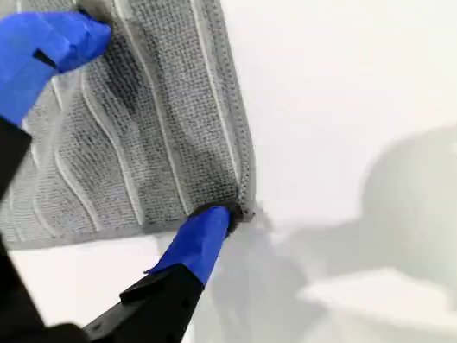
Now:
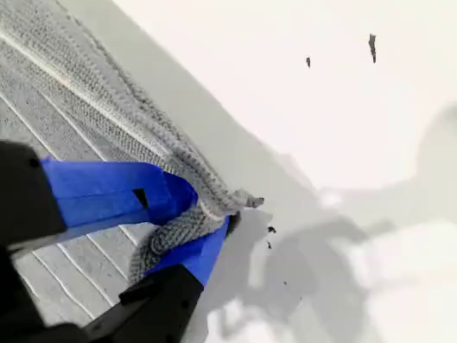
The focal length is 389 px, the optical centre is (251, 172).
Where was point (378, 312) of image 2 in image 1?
out of view
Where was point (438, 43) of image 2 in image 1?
out of view
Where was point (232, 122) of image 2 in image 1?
out of view
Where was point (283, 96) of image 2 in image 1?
out of view
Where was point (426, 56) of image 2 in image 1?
out of view
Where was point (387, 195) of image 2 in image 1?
out of view
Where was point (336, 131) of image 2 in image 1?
out of view
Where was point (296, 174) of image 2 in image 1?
out of view
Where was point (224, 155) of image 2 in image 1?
out of view
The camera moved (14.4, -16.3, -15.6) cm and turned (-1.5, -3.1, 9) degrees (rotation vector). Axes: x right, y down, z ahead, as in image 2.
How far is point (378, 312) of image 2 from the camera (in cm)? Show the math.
Match in image 1: out of view, so can't triangulate
Depth by eye ≈ 17.9 cm
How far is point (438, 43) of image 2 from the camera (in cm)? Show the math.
Match in image 1: out of view, so can't triangulate
Depth by eye ≈ 12.6 cm
